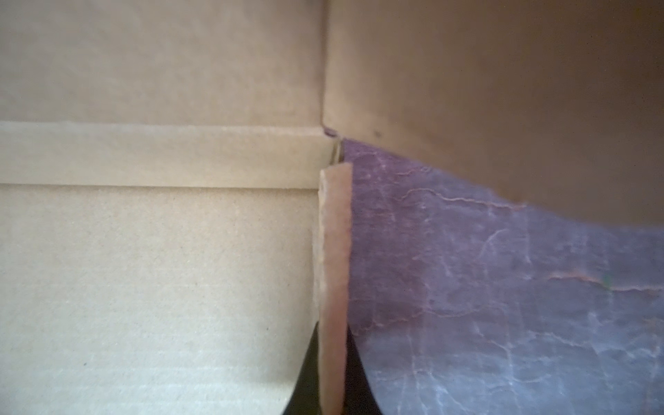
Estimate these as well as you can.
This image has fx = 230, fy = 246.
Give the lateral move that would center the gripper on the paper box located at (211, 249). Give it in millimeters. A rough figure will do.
51 mm to the left, roughly.
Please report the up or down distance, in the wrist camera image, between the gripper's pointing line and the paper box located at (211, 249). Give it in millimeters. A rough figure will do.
Roughly 26 mm up.
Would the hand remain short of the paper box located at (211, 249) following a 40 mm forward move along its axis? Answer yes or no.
No.
